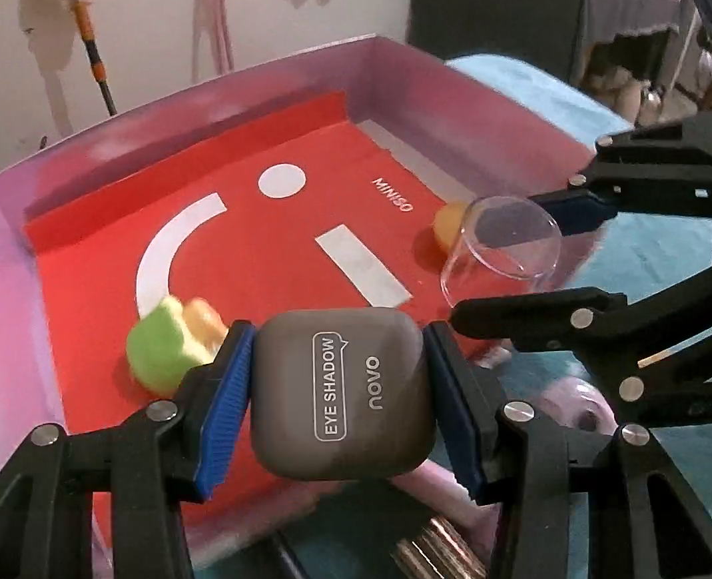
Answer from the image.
[request] How far off is pixel <86, 436> from whoever took this picture? Measure in metres. Tell me briefly.
[reply] About 0.069 metres.
[request] Can you tell how far pixel <441, 502> is from the camera? Measure in metres. Tell me briefly.
[reply] Roughly 0.144 metres from the viewpoint.
[request] is pixel <116, 355> nearer to camera compared to pixel <308, 133>
[reply] Yes
[request] Need the farther of pixel <272, 528> and pixel <380, 146> from the camera. Tell me briefly.
[reply] Farther: pixel <380, 146>
